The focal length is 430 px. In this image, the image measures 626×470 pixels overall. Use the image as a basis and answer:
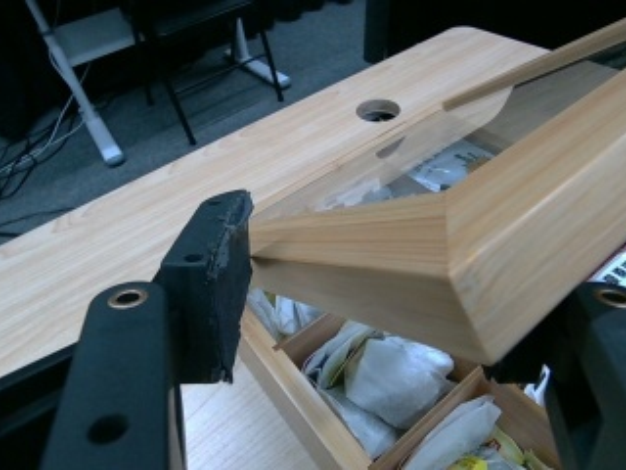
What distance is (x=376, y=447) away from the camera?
0.202m

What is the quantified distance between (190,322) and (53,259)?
1.154ft

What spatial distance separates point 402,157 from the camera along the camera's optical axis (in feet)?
1.004

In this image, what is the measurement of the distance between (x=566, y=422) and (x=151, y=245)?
353 millimetres

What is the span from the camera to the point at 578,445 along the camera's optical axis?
0.222ft

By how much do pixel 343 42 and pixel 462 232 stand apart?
237.8cm

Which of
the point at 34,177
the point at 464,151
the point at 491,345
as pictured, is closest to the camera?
the point at 491,345

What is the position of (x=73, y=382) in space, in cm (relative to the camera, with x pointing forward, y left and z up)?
(5.7, 3.2, -2.0)

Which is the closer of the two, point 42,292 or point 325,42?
point 42,292

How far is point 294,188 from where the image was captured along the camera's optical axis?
27.9 cm

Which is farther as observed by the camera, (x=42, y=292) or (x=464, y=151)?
(x=42, y=292)

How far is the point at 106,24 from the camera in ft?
5.381

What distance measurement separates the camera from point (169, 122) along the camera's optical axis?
5.967 ft

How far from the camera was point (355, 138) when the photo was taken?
454 mm

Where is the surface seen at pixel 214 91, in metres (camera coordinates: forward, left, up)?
(1.968, 0.458, 0.667)

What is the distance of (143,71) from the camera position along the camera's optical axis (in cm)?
198.5

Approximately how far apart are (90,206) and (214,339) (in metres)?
0.391

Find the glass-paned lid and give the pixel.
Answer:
[486, 226]
